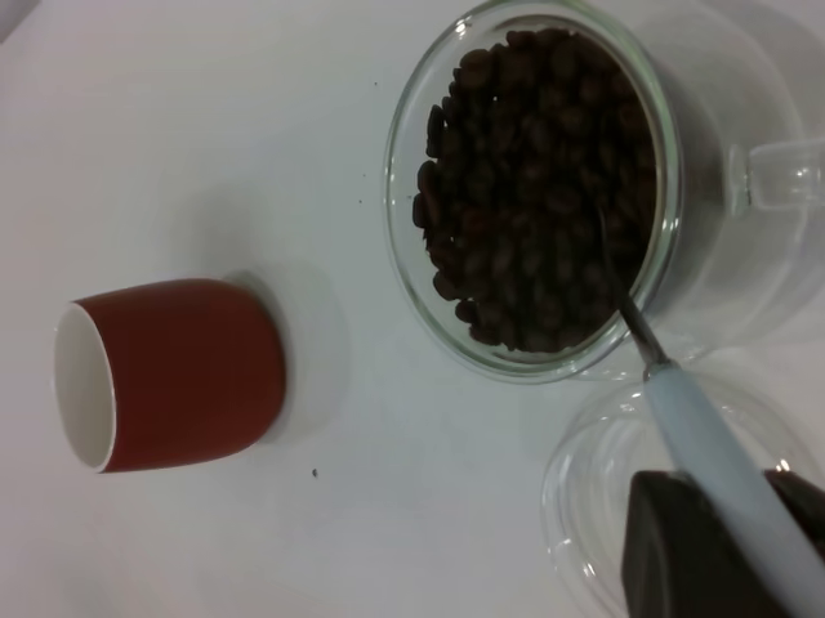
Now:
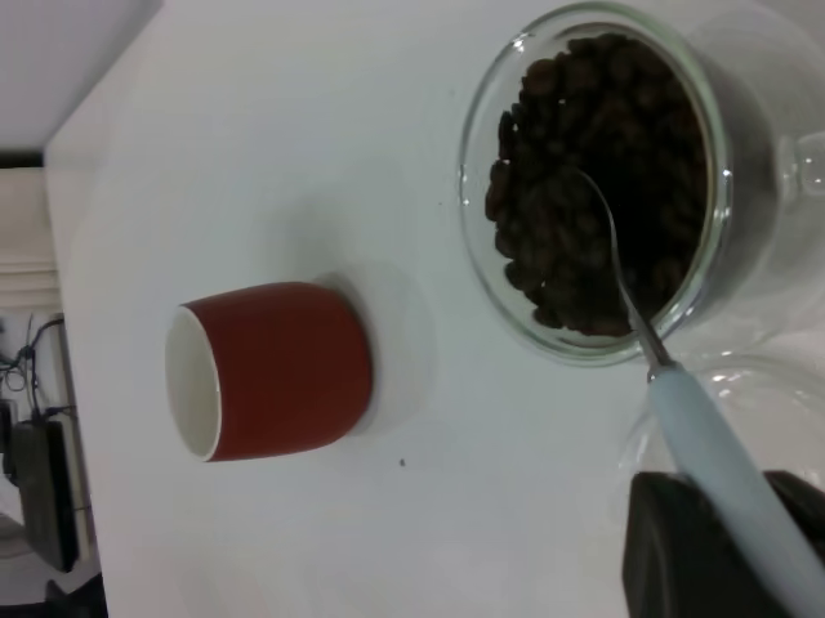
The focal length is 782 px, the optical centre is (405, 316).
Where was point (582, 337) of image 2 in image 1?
[515, 353]
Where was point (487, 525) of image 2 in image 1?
[404, 542]
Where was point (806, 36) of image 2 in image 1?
[751, 39]
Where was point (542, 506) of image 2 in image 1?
[461, 523]
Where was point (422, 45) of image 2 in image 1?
[344, 30]
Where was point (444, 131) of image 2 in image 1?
[366, 124]
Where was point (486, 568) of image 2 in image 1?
[402, 586]
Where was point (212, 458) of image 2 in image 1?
[104, 470]
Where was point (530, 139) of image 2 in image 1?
[460, 135]
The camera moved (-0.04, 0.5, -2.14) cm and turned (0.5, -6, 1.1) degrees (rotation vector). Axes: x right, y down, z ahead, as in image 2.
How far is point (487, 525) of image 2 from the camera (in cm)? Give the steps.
In image 1: (404, 542)
Lens distortion: small
Without the rotation = (404, 542) rotated by (-0.5, 6, -1.1) degrees = (491, 550)
Disparity in y = 550 - 525 = 25 px
Pixels from centre = 550 - 316 = 234 px
Depth = (focal length * move down - pixels from centre * move ahead) / disparity = (782 * 0.5 - 234 * (-2.14)) / 25 = (391 - (-500.76)) / 25 = 891.76 / 25 = 35.7 cm
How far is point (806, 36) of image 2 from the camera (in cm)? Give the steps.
In image 1: (751, 39)
Lens distortion: small
Without the rotation = (751, 39) rotated by (-0.5, 6, -1.1) degrees = (847, 24)
Disparity in x = 847 - 806 = 41 px
Pixels from centre = 847 - 405 = 442 px
Depth = (focal length * move right - pixels from centre * move ahead) / disparity = (782 * (-0.04) - 442 * (-2.14)) / 41 = (-31.28 - (-945.88)) / 41 = 914.6 / 41 = 22.3 cm
